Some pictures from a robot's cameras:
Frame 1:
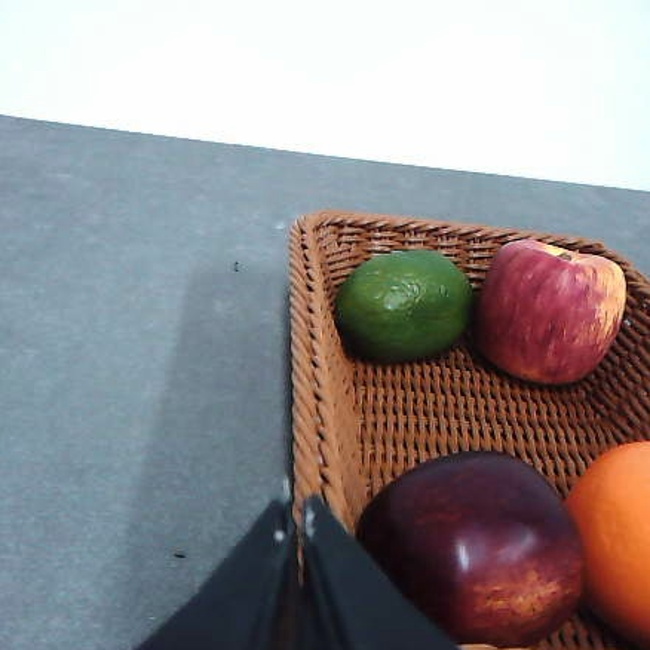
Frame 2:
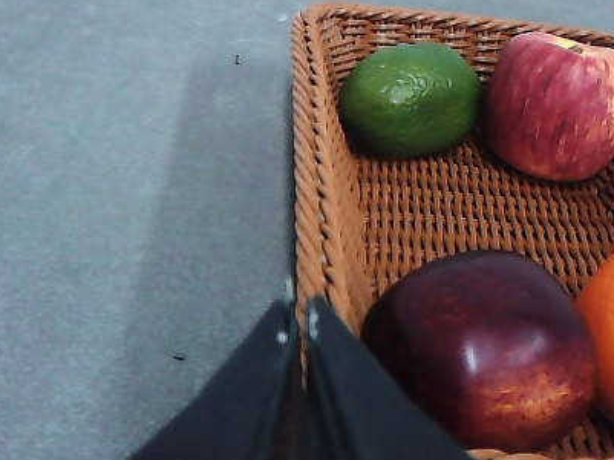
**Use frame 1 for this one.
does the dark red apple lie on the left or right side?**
right

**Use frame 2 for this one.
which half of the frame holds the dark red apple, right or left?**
right

